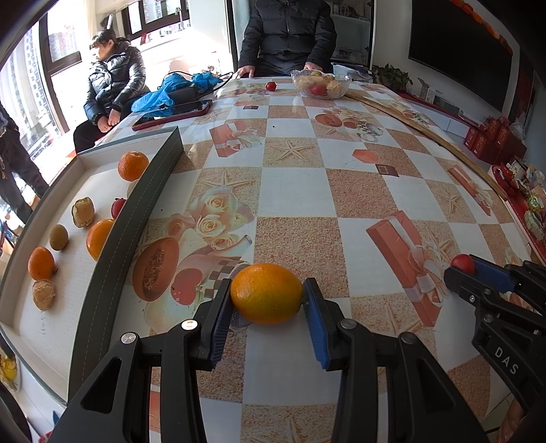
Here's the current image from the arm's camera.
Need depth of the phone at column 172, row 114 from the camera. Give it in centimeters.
about 31.8 centimeters

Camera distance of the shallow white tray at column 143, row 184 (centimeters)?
about 15.6 centimeters

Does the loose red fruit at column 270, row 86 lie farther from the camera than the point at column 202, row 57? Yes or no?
no

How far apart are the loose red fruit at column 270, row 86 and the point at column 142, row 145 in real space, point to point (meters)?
about 0.303 meters

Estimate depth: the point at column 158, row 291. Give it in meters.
about 0.126 meters

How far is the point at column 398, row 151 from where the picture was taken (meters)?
about 0.227 meters

